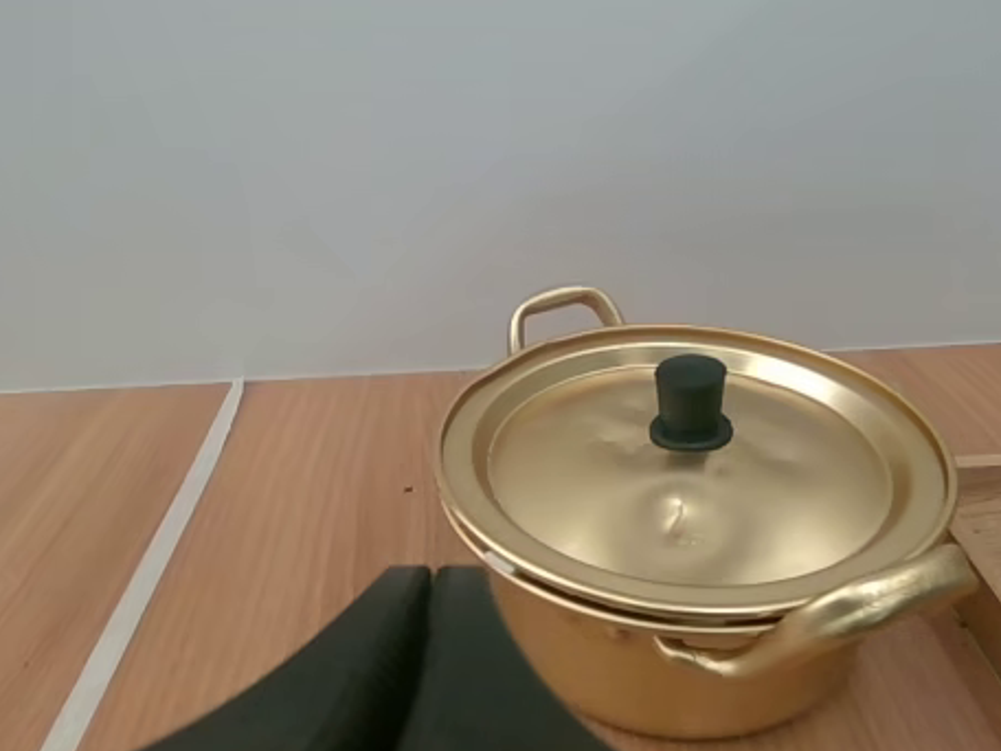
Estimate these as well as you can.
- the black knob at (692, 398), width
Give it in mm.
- approx. 20 mm
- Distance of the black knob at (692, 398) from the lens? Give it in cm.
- approx. 27.2 cm
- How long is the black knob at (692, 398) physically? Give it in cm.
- approx. 3.2 cm
